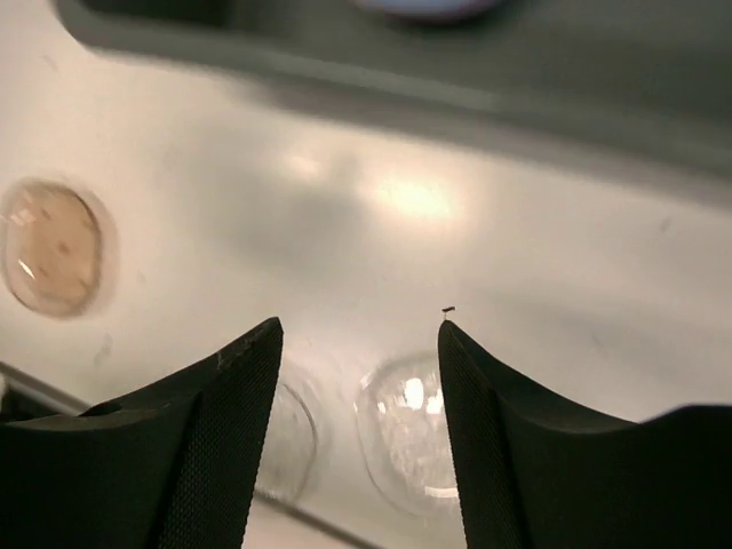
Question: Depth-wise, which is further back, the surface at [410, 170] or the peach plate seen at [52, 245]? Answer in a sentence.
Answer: In this photo, of the surface at [410, 170] and the peach plate seen at [52, 245], the more distant one is the peach plate seen at [52, 245].

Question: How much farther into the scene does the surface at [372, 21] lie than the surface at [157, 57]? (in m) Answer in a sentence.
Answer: The difference in camera distance, the surface at [372, 21] minus the surface at [157, 57], is 0.090 meters.

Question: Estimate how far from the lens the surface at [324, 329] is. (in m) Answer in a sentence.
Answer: Looking through the camera, the surface at [324, 329] is about 0.410 meters away.

